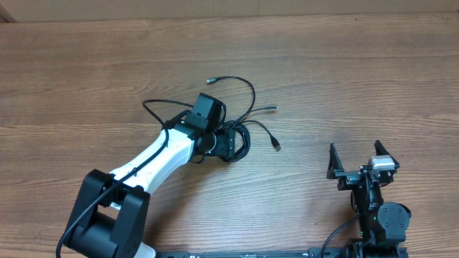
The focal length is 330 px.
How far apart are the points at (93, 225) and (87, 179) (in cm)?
6.6
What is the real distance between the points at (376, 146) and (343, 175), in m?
0.125
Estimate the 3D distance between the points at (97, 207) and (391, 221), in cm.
49.8
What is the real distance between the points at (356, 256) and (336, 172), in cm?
16.9
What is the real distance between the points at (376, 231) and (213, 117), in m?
0.392
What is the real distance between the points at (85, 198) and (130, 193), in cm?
6.3
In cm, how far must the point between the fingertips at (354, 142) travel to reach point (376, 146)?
4.9
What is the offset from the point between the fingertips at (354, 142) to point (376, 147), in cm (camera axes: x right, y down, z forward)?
4.8, 1.1, -0.6
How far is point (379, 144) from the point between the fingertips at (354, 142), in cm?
5.1
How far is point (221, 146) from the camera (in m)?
0.792
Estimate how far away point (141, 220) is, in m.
0.455
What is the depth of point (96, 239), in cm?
44.5
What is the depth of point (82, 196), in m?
0.446
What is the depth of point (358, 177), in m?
0.684
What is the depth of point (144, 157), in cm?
51.8
